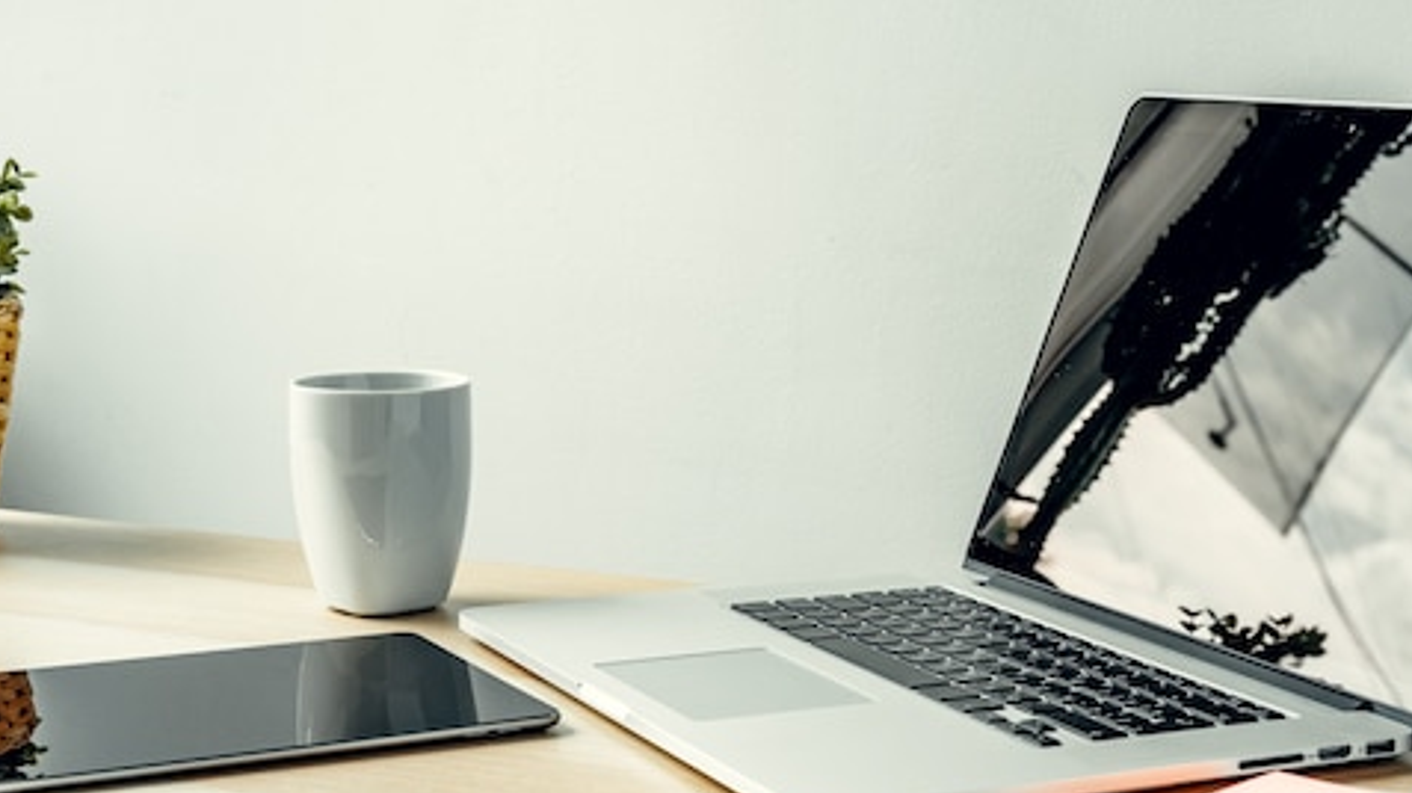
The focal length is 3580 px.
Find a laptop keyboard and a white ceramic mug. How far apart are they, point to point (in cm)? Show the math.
Laptop keyboard: pixel (1002, 664), depth ~ 131.0 cm
White ceramic mug: pixel (380, 486), depth ~ 142.2 cm
Difference in the image plane ~ 24.9 cm
Depth difference = 142.2 - 131.0 = 11.2 cm
Straight-line distance = sqrt(difference in the image plane**2 + depth difference**2) = sqrt(24.9**2 + 11.2**2) = 27.3 cm
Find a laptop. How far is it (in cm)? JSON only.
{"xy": [1170, 489], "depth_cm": 138.0}
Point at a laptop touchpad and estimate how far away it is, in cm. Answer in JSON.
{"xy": [732, 684], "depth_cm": 128.7}
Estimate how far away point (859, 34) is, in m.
1.743
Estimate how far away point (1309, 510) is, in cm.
131.4
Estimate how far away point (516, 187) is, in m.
1.870
